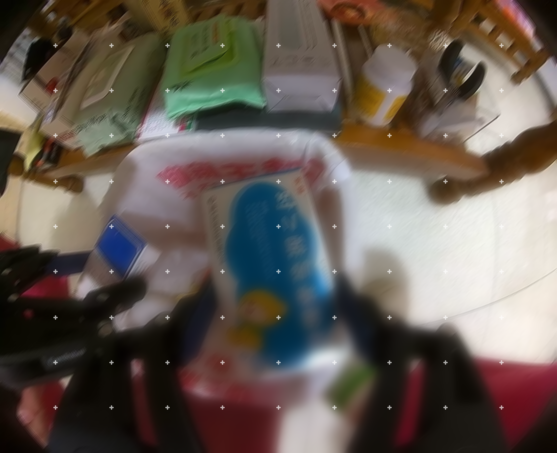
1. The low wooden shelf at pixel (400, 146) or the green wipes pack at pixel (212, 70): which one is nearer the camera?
I'd say the green wipes pack.
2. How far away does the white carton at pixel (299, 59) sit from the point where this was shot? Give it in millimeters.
I'd say 143 millimetres.
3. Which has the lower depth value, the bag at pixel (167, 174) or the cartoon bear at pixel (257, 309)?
The nearer one is the cartoon bear.
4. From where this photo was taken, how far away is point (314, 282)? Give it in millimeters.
Point (314, 282) sits about 104 millimetres away.
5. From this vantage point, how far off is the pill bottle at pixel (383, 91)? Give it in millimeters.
It's roughly 143 millimetres from the lens.
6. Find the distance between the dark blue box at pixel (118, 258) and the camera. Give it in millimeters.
About 126 millimetres from the camera.
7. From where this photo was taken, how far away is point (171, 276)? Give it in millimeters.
It's roughly 262 millimetres from the lens.
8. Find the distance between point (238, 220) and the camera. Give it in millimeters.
It's roughly 110 millimetres from the lens.
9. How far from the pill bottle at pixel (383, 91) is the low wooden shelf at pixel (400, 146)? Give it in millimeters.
77 millimetres
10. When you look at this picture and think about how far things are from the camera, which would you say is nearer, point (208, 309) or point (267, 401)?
Point (208, 309) is closest.
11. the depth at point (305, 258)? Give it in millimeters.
It's 107 millimetres away.
